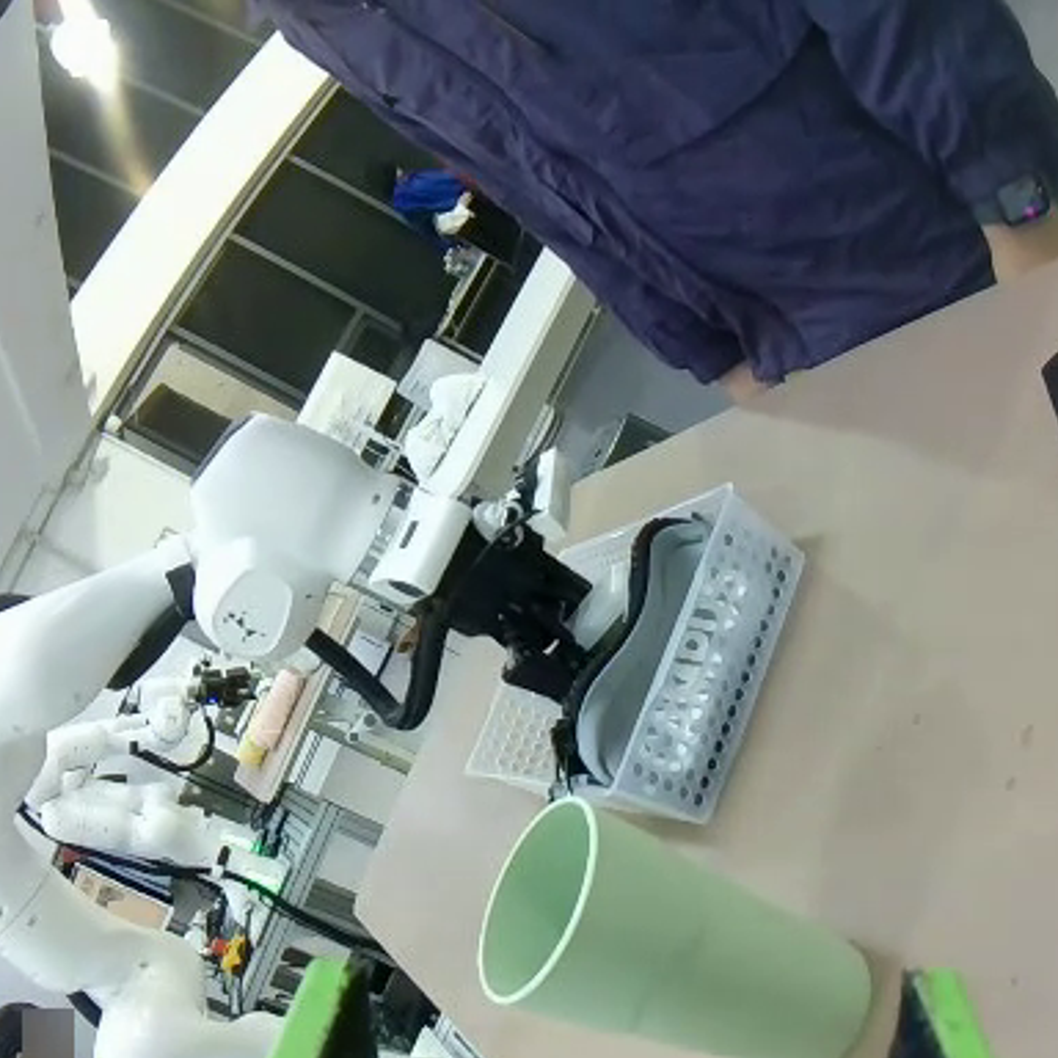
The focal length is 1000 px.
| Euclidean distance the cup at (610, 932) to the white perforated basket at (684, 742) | 26 cm |
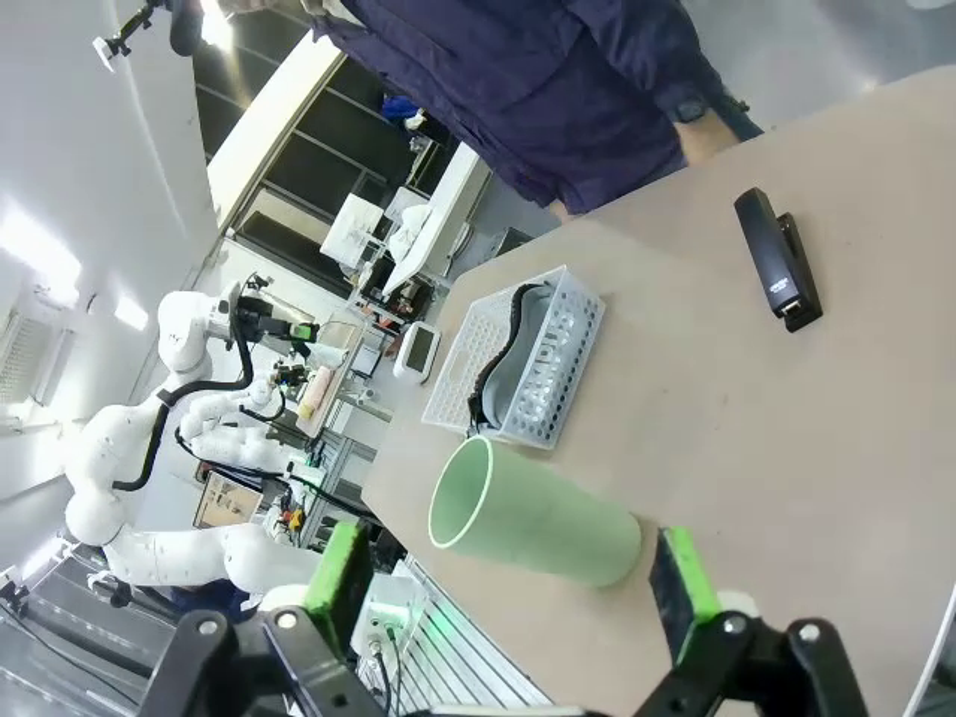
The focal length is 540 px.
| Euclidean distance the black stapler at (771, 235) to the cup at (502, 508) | 29 cm |
